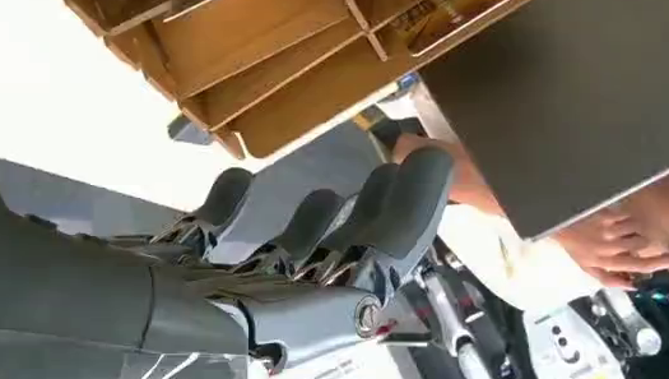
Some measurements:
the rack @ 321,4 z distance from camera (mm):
290
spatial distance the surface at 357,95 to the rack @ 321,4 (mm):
55
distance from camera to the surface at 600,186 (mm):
278
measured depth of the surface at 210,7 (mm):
301
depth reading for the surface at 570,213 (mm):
279
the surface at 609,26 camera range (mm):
303
